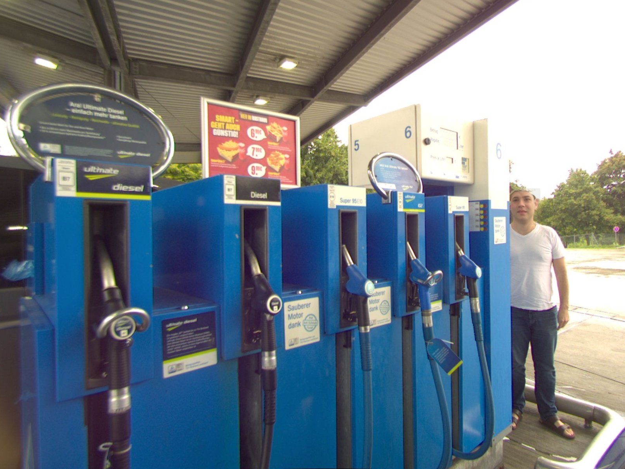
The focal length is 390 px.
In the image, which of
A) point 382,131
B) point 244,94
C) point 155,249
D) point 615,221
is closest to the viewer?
point 244,94

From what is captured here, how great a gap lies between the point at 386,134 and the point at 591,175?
193ft

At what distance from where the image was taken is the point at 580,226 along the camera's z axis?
48.4m

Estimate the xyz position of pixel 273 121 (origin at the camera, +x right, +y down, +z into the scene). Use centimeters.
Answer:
(-14, -40, 142)

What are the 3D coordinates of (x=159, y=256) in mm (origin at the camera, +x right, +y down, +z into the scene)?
(-876, 123, 2275)

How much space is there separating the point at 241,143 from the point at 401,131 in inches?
38.9

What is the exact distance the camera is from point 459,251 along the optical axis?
235 centimetres

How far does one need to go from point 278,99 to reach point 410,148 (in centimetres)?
79

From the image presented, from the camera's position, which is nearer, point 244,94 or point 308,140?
point 244,94

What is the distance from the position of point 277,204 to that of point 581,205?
58090mm

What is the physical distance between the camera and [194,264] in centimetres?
239

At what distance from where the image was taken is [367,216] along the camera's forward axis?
5.73 feet

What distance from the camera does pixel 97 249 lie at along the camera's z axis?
56.5 inches

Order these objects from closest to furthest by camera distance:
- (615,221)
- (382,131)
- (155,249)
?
(382,131)
(155,249)
(615,221)

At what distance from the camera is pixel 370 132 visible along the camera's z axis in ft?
7.18

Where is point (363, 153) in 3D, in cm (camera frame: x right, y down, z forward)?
(29, -44, 216)

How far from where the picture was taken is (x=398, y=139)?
6.71 ft

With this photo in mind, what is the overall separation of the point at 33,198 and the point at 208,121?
3.71ft

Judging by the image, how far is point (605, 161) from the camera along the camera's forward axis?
50087 millimetres

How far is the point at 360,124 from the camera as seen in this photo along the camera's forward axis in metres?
2.23

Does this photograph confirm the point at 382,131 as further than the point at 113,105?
Yes

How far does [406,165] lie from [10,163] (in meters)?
1.95

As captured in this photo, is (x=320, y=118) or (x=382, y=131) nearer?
(x=320, y=118)
